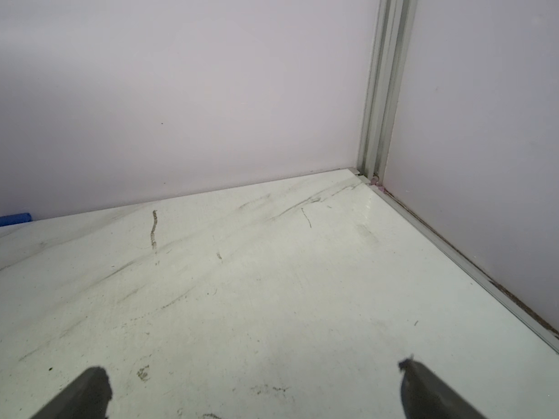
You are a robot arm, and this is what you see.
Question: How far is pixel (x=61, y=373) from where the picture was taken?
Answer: 201 mm

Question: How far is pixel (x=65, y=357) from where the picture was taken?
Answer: 211 mm

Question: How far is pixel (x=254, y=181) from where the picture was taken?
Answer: 462 mm

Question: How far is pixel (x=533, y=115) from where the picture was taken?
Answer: 291 mm

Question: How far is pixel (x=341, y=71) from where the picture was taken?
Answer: 427 mm

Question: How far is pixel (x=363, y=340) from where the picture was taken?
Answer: 235 mm

